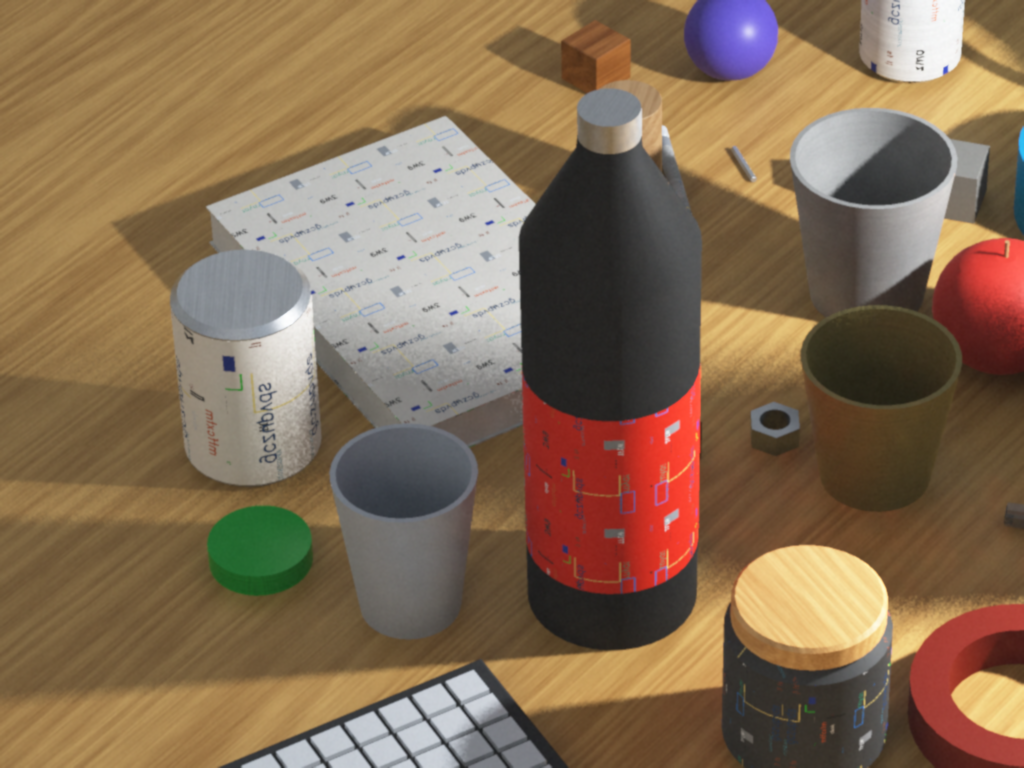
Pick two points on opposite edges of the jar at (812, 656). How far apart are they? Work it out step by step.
Real size ≈ 8.0 cm
Endpoints: (723, 656), (890, 656)
Apparent size = 890 − 723 = 167 px
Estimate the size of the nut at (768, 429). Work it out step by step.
Real size ≈ 2.6 cm
Endpoints: (750, 429), (799, 429)
Apparent size = 799 − 750 = 49 px
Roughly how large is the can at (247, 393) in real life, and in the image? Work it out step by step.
Real size ≈ 12.7 cm
Endpoints: (237, 250), (254, 486)
Apparent size = √((254 − 237)² + (486 − 250)²) = 237 px
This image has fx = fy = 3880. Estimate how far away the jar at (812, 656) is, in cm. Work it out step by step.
Depth = focal length × real size / apparent size = 3880 × 8.0 / 167 = 185.9 cm
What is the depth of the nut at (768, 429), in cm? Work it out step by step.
Depth = focal length × real size / apparent size = 3880 × 2.6 / 49 = 205.9 cm
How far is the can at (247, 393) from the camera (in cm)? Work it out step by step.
Depth = focal length × real size / apparent size = 3880 × 12.7 / 237 = 207.9 cm
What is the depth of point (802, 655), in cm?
183.9
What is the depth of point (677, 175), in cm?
226.2
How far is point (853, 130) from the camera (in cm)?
216.5
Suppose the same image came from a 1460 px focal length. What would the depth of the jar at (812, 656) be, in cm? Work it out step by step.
Depth = focal length × real size / apparent size = 1460 × 8.0 / 167 = 69.9 cm
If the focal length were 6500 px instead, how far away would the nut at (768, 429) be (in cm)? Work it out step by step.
Depth = focal length × real size / apparent size = 6500 × 2.6 / 49 = 344.9 cm
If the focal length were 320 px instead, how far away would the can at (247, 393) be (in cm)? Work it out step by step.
Depth = focal length × real size / apparent size = 320 × 12.7 / 237 = 17.1 cm
